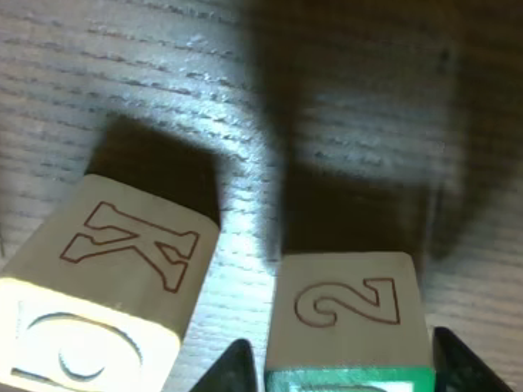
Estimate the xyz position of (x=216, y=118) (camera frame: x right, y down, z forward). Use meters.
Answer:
(-0.008, -0.014, 0.089)

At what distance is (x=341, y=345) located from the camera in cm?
8.2

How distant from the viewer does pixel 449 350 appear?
0.251ft

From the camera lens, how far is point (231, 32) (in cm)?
7.9

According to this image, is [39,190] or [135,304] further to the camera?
[39,190]

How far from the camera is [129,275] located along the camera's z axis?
0.270ft

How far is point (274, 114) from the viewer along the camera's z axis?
0.282 ft

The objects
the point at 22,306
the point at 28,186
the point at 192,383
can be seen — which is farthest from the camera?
the point at 192,383

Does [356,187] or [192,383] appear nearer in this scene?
[356,187]

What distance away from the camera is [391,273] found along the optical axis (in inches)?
3.69

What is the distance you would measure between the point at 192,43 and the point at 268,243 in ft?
0.146

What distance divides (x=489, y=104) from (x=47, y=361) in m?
0.090

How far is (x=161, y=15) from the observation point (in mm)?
79

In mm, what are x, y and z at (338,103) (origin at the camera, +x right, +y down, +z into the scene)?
(14, -17, 83)

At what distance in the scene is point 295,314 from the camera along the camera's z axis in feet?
0.293

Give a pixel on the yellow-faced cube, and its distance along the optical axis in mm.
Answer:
[93, 322], 79 mm

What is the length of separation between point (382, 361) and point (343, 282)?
19mm

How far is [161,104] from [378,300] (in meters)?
0.055
